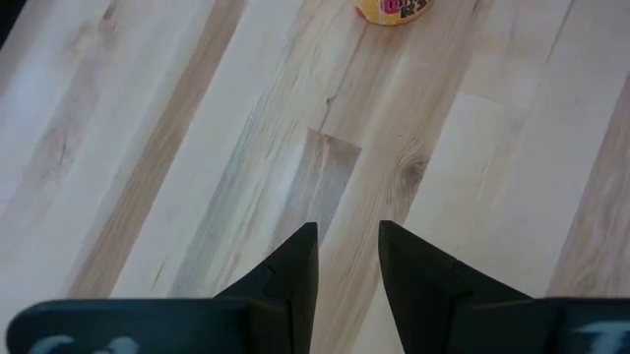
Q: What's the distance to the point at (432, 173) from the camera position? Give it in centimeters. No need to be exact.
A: 21 centimeters
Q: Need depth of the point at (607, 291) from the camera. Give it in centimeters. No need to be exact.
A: 18 centimeters
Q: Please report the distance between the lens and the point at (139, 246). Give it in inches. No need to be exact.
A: 9 inches
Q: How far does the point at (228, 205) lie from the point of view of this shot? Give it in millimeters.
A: 230 millimeters
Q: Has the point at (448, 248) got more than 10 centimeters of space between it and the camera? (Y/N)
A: Y
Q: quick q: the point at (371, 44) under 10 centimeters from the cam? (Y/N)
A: N
